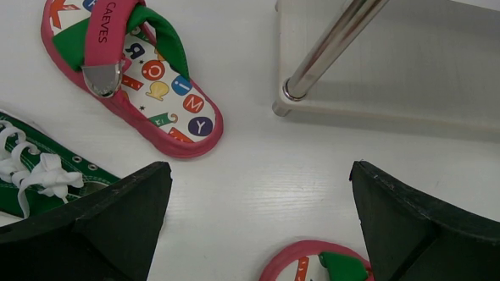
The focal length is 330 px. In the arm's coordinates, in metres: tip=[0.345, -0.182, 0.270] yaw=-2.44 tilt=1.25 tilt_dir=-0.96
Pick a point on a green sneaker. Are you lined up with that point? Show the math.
Green sneaker: at (44, 175)
Going straight down, the gripper lands at: (210, 218)
Offset right in the picture ~ -0.148 m
Offset up in the picture ~ 0.024 m
Picture right, in the arm's axes = (cos(yaw), sin(yaw)) = (cos(-2.44), sin(-2.44)) = (-0.764, -0.645)
Picture up, in the arm's axes = (-sin(yaw), cos(yaw)) = (0.645, -0.764)
Move = offset right * picture right + offset up * picture up = -0.148 * (-0.764, -0.645) + 0.024 * (0.645, -0.764) = (0.129, 0.077) m
Goal = tip + move = (0.345, -0.182) + (0.129, 0.077) = (0.474, -0.105) m
Length of the move = sqrt(0.129**2 + 0.077**2) = 0.150 m
Lined up (within 0.02 m)? 0.150 >= 0.02, so no
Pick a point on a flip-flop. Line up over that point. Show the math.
Flip-flop: at (97, 37)
Going straight down, the gripper lands at: (210, 218)
Offset right in the picture ~ -0.132 m
Offset up in the picture ~ 0.168 m
Picture right, in the arm's axes = (cos(yaw), sin(yaw)) = (cos(-2.44), sin(-2.44)) = (-0.764, -0.645)
Picture up, in the arm's axes = (-sin(yaw), cos(yaw)) = (0.645, -0.764)
Move = offset right * picture right + offset up * picture up = -0.132 * (-0.764, -0.645) + 0.168 * (0.645, -0.764) = (0.209, -0.043) m
Goal = tip + move = (0.345, -0.182) + (0.209, -0.043) = (0.554, -0.225) m
Length of the move = sqrt(0.209**2 + (-0.043)**2) = 0.213 m
Already lined up (within 0.02 m)? 0.213 >= 0.02, so no
